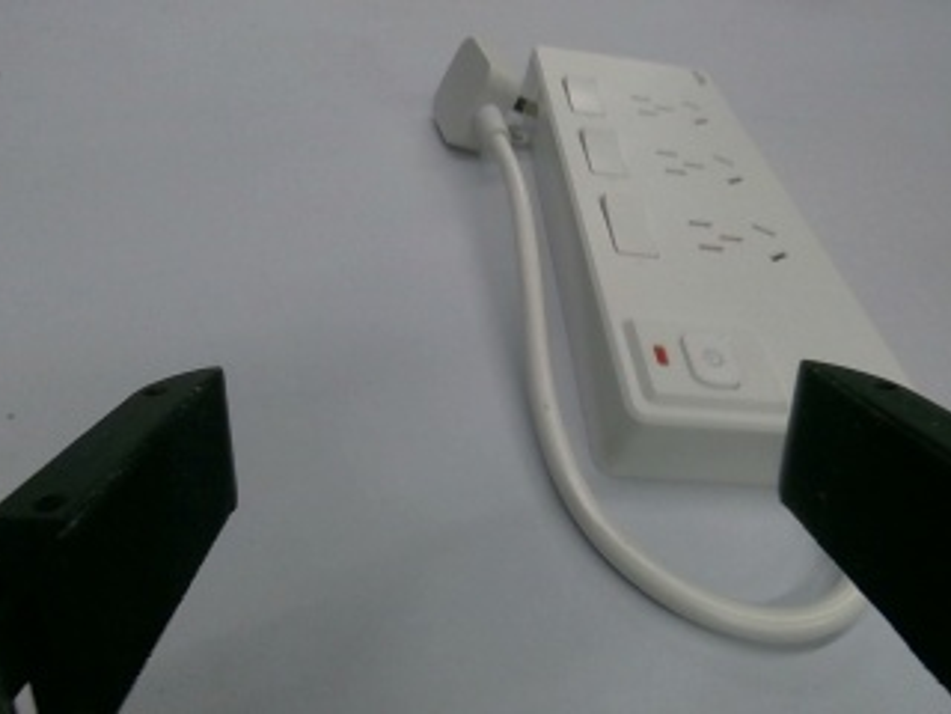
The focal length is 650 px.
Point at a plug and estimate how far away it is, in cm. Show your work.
Pixel: (476, 84)
Edges: (447, 142), (496, 61)
Span in pixels = √((496 − 447)² + (142 − 61)²) = 95 px
True span ≈ 3.6 cm
Distance from the camera = focal length × true span / span in pixels = 650 × 3.6 / 95 = 24.6 cm
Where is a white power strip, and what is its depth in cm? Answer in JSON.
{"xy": [708, 298], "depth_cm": 18.5}
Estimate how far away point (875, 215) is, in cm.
28.4
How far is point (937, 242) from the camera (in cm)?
27.6
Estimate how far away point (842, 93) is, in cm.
37.7
